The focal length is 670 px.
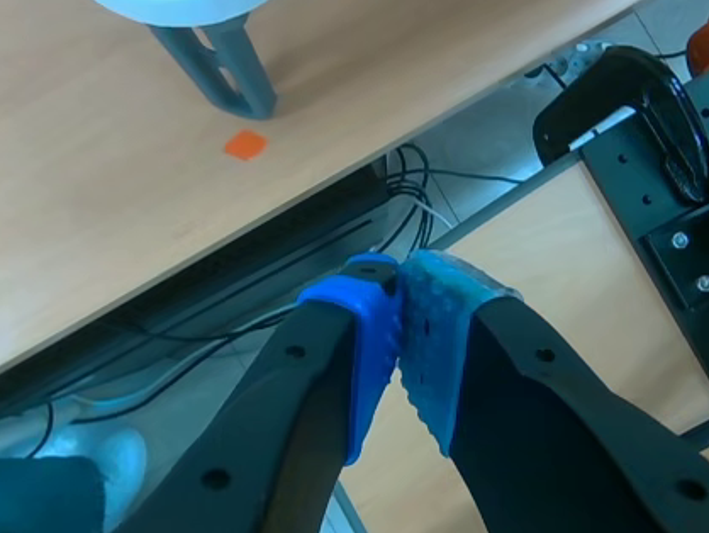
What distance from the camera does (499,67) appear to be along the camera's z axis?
1.478 feet

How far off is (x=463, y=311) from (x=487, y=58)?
380 millimetres

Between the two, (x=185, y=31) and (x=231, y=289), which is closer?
(x=185, y=31)

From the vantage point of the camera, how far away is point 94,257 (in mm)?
458

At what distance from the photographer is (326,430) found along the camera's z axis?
9.6cm

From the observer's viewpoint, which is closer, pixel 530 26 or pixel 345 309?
pixel 345 309

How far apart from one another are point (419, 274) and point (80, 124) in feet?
1.332

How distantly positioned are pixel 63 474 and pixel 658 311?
3.182 ft

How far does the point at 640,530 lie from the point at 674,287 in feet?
1.272

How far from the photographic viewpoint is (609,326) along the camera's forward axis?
0.430 meters

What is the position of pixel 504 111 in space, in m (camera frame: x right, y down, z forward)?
(0.244, -0.253, 1.087)

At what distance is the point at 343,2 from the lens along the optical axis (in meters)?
0.456

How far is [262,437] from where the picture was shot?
7.5cm

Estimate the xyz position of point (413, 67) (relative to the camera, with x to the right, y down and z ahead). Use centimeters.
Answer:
(4.0, -13.5, 45.2)

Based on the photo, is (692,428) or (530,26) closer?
(692,428)

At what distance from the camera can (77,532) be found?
3.442 ft

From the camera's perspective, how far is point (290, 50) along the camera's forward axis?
45.6cm

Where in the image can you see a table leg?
[226, 67]
